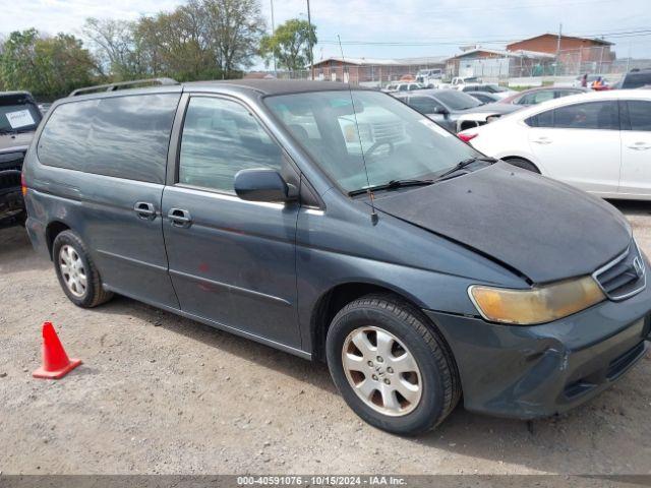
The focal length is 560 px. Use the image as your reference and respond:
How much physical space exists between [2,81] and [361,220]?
60.5 m

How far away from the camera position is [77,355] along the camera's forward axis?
4.04m

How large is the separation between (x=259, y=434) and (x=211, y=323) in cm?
92

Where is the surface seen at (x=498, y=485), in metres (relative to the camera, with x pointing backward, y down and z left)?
(-2.53, 1.09, -0.78)

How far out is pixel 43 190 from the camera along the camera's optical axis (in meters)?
4.73

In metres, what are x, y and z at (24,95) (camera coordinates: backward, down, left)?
(-8.27, -2.20, 4.44)

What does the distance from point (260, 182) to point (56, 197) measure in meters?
2.49

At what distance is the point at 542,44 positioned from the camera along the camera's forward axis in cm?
7881

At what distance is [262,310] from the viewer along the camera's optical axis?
3.31 meters

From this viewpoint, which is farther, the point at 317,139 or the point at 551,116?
the point at 551,116

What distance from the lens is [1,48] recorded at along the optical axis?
55625 millimetres

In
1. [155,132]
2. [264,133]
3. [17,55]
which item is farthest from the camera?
[17,55]

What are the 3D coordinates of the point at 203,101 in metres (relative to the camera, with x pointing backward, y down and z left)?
(-3.62, -0.92, 0.79)

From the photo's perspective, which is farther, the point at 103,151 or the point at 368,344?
the point at 103,151

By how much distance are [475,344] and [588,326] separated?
1.63ft

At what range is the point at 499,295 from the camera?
2430mm

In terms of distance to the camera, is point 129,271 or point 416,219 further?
point 129,271

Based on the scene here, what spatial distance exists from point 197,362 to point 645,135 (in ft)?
18.2

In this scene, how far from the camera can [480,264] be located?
2.49m

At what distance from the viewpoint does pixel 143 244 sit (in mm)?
3869

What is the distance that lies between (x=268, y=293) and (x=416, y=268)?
993 mm

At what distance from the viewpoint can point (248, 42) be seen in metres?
52.5

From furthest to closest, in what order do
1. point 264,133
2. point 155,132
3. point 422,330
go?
point 155,132 → point 264,133 → point 422,330
